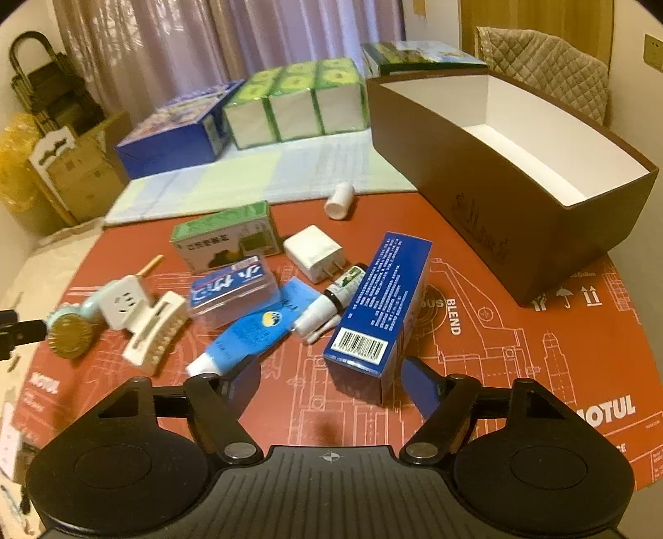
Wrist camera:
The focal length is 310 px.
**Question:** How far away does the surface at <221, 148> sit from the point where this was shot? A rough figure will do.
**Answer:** 21 in

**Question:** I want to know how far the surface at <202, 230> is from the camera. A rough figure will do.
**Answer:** 12 in

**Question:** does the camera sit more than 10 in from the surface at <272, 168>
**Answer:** yes

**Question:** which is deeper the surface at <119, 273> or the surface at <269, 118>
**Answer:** the surface at <269, 118>

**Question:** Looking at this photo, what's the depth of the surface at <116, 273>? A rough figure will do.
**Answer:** 15 in

